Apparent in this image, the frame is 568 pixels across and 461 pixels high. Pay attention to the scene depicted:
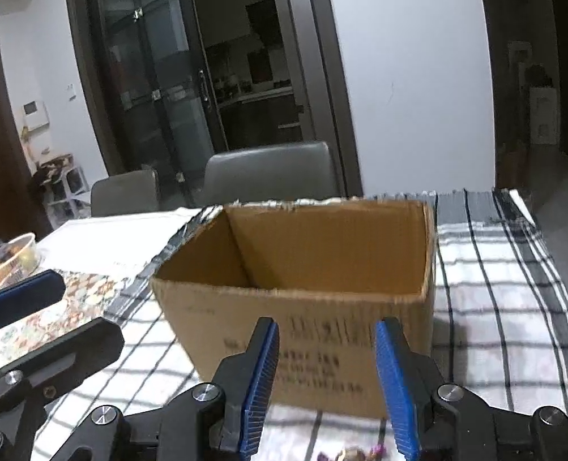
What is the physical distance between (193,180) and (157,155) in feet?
0.929

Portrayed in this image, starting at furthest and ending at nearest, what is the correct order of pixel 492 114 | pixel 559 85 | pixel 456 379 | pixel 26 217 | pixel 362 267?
pixel 559 85 > pixel 26 217 > pixel 492 114 > pixel 362 267 > pixel 456 379

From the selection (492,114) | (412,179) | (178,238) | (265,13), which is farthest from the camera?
(265,13)

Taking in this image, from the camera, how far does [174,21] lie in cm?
152.0

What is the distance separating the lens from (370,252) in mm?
354

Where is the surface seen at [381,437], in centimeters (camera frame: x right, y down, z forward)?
(8.1, 18.3, 26.0)

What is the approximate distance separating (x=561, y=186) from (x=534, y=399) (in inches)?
97.20

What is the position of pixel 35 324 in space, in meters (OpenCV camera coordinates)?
(-0.521, 0.188, 0.569)

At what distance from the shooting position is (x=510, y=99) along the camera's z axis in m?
2.721

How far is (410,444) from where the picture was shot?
65mm

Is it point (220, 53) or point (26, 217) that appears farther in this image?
point (220, 53)

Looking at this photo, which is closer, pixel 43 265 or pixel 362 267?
pixel 362 267

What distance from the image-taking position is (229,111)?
3.592m

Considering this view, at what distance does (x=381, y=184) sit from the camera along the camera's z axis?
1.486 m

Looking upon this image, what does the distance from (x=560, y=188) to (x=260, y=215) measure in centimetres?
248.5

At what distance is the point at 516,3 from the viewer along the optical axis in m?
2.285

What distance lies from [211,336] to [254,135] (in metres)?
3.579

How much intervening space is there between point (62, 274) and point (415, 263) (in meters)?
0.817

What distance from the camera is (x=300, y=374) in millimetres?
271

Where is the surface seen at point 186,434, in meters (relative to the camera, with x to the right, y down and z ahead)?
(-0.023, 0.044, 0.065)

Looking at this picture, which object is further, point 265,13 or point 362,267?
point 265,13

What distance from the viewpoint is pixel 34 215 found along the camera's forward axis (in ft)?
6.529

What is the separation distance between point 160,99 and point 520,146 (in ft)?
9.948
